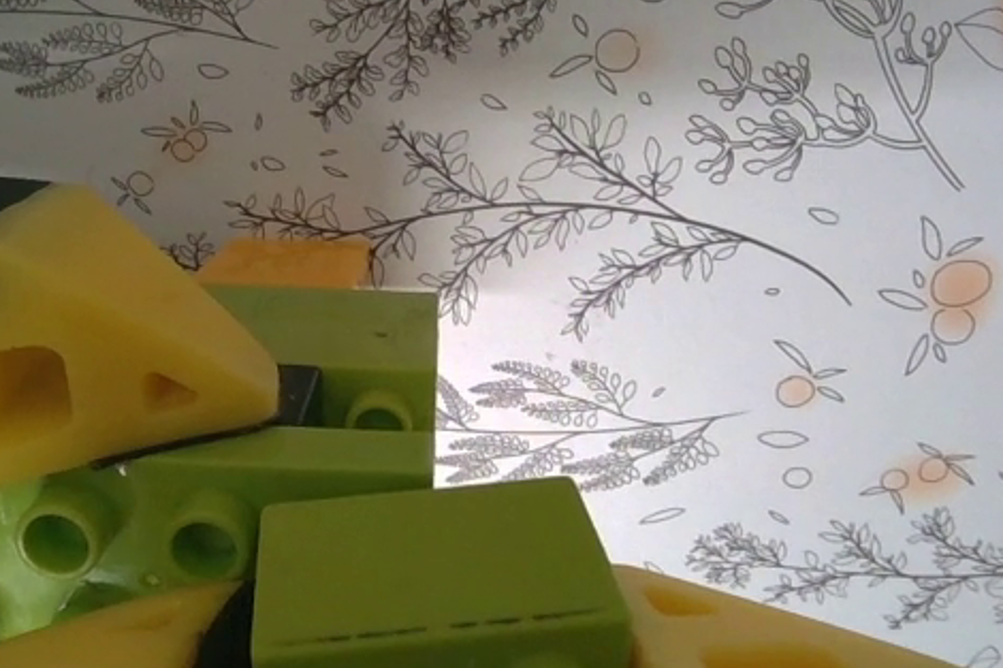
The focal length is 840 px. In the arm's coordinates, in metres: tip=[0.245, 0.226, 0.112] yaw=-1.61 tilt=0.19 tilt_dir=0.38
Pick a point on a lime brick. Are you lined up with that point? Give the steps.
Lime brick: at (434, 587)
Where the gripper would land: (407, 604)
Gap right in the picture ≈ 0.003 m
Gap up in the picture ≈ 0.013 m
Picture right, in the arm's axes = (cos(yaw), sin(yaw)) = (cos(-1.61), sin(-1.61)) = (-0.039, -0.999)
Picture up, in the arm's axes = (-sin(yaw), cos(yaw)) = (0.999, -0.039)
Move = gap right × picture right + gap up × picture up = 0.003 × (-0.039, -0.999) + 0.013 × (0.999, -0.039) = (0.013, -0.004) m
New position = tip + move = (0.245, 0.226) + (0.013, -0.004) = (0.258, 0.222) m
Distance to move = √(0.013² + (-0.004)²) = 0.014 m
Lined up (within 0.02 m)? 0.014 < 0.02, so yes
